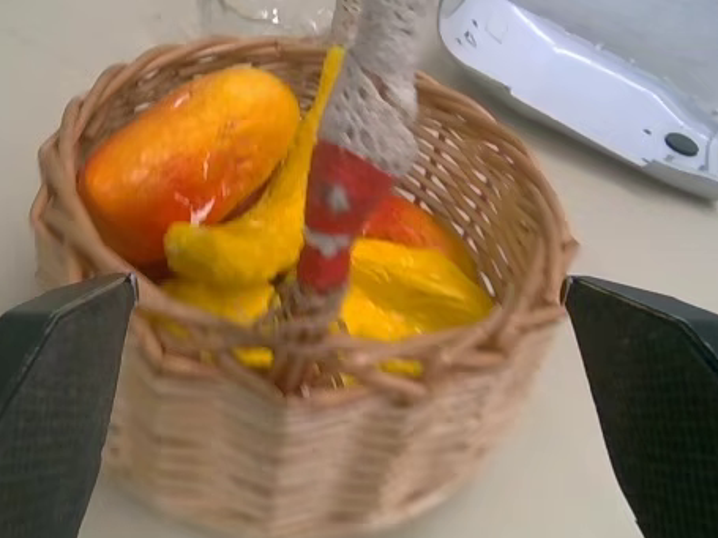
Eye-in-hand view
Question: How far is the point at (220, 289) from where the picture was taken?
Answer: Maybe 0.199 meters.

Question: Calculate the distance from the point at (679, 381) to the point at (220, 289).
Answer: Roughly 0.148 meters.

Question: From where the camera stands, is the point at (97, 346) or the point at (590, 10) closer?
Answer: The nearer one is the point at (97, 346).

Question: Estimate how far from the lens the point at (679, 381) is.
Answer: Estimated at 0.076 meters.

